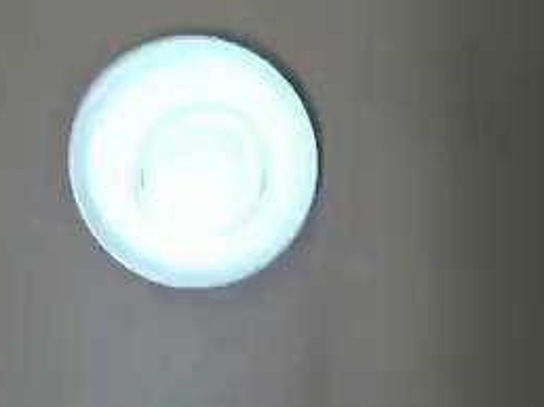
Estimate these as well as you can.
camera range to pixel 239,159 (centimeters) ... 62
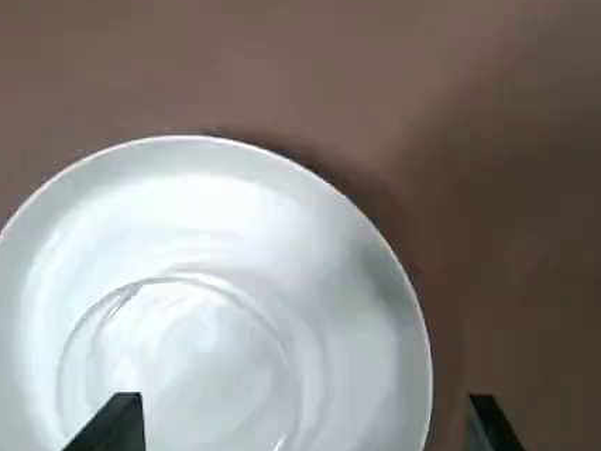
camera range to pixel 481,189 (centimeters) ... 21
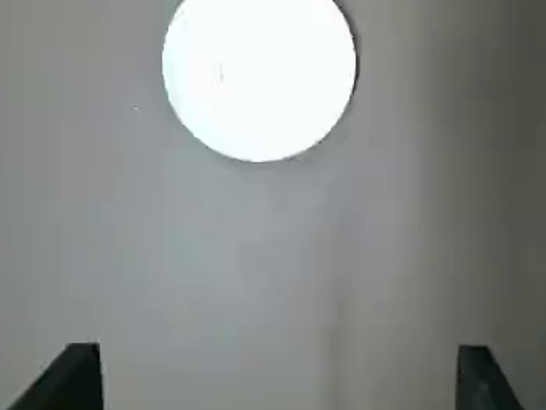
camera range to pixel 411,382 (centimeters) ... 64
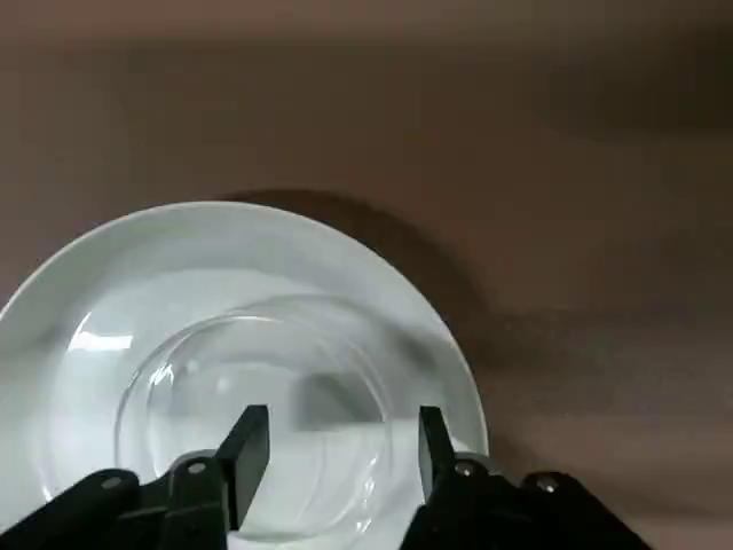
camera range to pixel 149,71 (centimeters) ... 16
